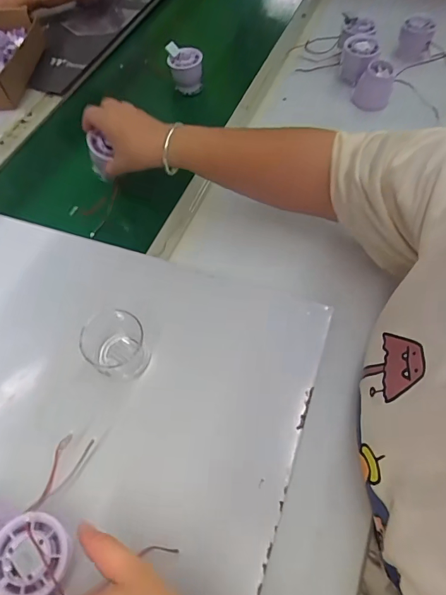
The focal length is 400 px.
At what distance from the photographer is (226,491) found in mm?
377

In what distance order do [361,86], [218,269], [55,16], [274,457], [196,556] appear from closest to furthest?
[196,556] → [274,457] → [218,269] → [361,86] → [55,16]

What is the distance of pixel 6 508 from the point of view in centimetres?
34.5

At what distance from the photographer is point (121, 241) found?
67.1 centimetres

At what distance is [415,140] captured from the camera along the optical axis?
349mm

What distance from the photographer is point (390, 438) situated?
0.32 meters

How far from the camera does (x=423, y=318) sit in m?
0.31

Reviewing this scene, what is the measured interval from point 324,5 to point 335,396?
2.534 feet

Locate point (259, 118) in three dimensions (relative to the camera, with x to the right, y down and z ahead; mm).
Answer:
(62, -305, 681)

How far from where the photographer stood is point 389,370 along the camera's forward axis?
0.34 m

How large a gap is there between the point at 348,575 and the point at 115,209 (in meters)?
0.54

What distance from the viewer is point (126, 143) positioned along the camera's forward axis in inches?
18.23

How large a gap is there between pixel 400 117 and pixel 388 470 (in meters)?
0.54

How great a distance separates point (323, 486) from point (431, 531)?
10.1 centimetres

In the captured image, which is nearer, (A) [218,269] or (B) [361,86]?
(A) [218,269]

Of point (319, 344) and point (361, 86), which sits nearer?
point (319, 344)

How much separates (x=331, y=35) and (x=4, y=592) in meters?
0.85

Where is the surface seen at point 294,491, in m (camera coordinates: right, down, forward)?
(0.065, 0.175, 0.362)

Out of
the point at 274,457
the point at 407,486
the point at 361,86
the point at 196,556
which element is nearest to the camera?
the point at 407,486

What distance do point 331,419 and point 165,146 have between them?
0.35 metres

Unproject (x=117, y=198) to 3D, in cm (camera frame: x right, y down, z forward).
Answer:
(-15.8, -15.0, 60.3)

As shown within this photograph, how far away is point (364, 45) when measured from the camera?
62.2 centimetres

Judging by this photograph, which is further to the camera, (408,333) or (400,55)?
(400,55)
